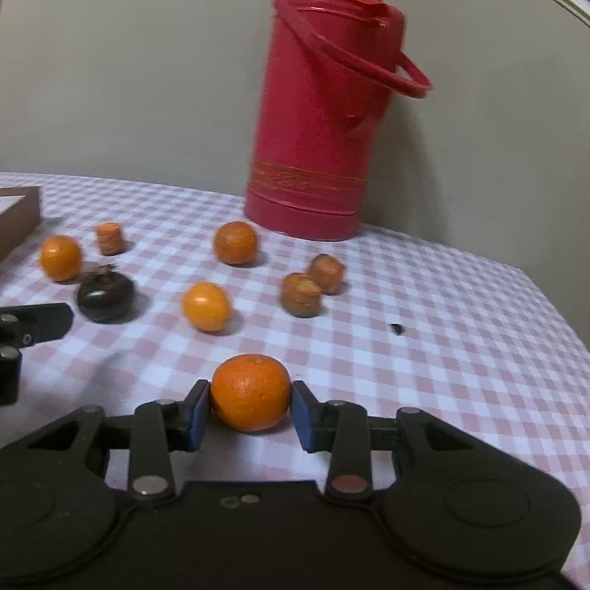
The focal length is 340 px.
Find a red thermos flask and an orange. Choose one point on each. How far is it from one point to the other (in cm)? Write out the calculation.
Red thermos flask: pixel (336, 56), depth ≈ 23.1 cm
Orange: pixel (250, 385), depth ≈ 13.0 cm
Difference in the image plane ≈ 26.3 cm
Depth difference = 23.1 − 13.0 = 10.1 cm
Total distance = √(difference in the image plane² + depth difference²) = √(26.3² + 10.1²) = 28.2 cm
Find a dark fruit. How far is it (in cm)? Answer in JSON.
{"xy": [106, 293], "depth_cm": 20.6}
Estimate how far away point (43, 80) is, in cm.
47.9
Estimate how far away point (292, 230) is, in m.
0.382
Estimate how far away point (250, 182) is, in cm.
40.8
